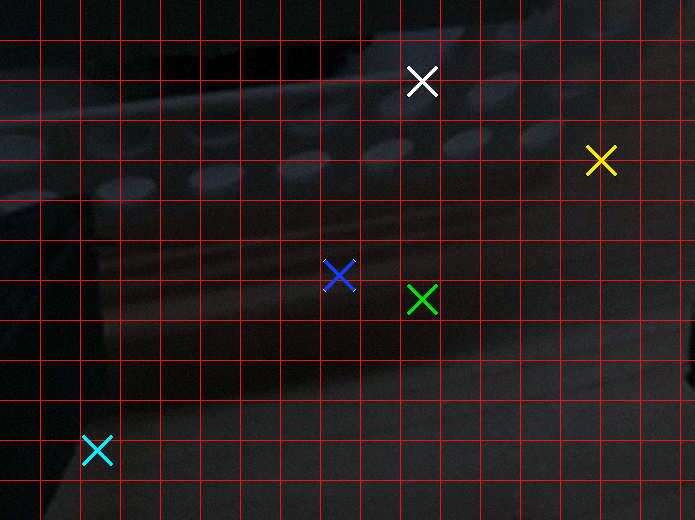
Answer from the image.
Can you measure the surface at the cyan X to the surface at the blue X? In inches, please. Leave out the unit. 1.9
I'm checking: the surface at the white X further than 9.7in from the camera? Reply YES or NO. NO
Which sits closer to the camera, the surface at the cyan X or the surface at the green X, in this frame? surface at the cyan X
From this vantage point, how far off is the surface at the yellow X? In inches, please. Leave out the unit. 6.5
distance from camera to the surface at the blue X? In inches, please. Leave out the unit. 5.7
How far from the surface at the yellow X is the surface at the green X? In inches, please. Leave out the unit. 1.9
